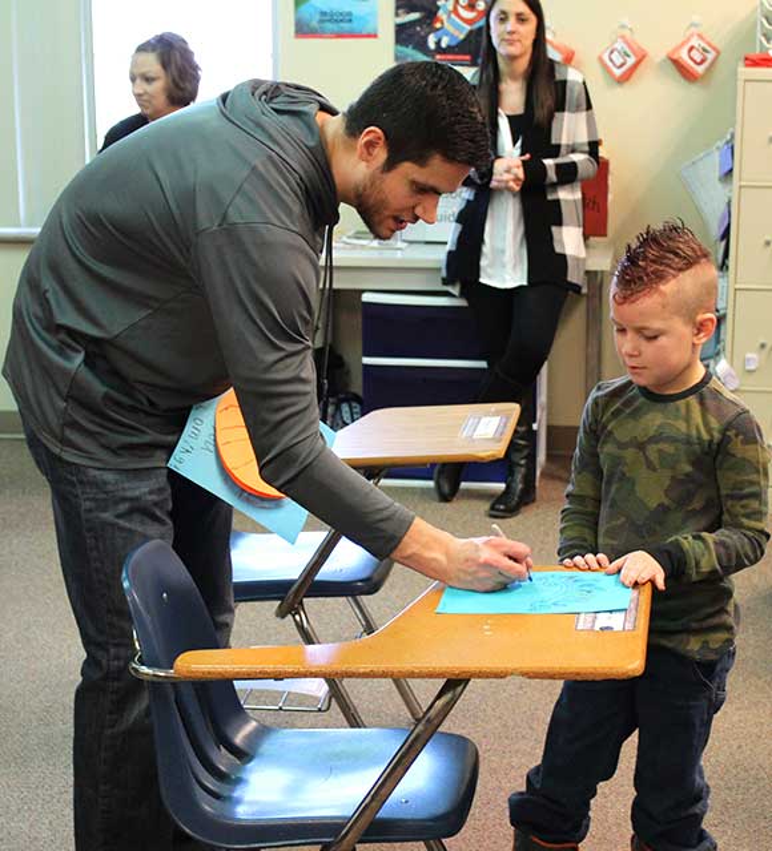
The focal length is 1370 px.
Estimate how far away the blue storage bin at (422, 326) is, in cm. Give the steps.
Opposite edges: (361, 325), (476, 329)
Real size ≈ 37.3 cm
Apparent size = sqrt((476 - 361)^2 + (329 - 325)^2) = 115 px
Depth = focal length * real size / apparent size = 1370 * 37.3 / 115 = 444.4 cm
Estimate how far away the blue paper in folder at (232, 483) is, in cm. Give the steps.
Opposite edges: (181, 434), (308, 515)
Real size ≈ 20.7 cm
Apparent size = sqrt((308 - 181)^2 + (515 - 434)^2) = 151 px
Depth = focal length * real size / apparent size = 1370 * 20.7 / 151 = 187.8 cm
